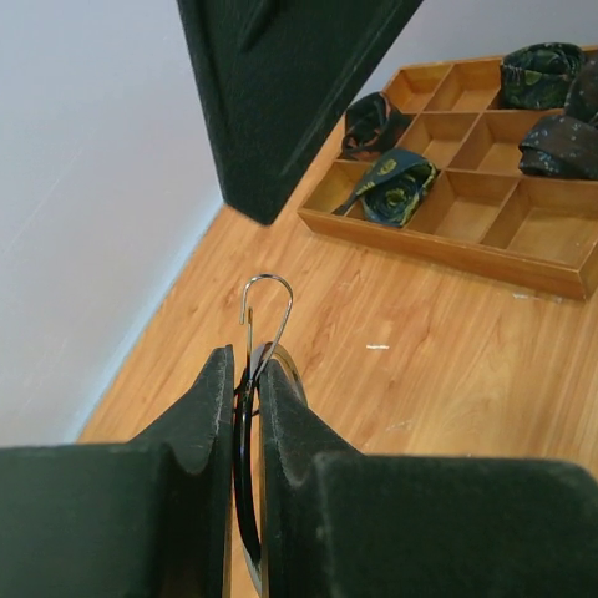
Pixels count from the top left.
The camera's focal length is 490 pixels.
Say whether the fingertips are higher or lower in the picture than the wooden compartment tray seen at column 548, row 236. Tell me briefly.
The fingertips are lower in the picture.
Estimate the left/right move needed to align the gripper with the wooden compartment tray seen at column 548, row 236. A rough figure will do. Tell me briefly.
Should be 28 cm to the right.
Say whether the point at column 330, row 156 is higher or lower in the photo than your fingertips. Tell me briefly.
In the photo, the point at column 330, row 156 appears higher than the fingertips.
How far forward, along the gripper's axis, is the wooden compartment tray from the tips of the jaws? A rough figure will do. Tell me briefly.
The wooden compartment tray is 27 cm ahead.
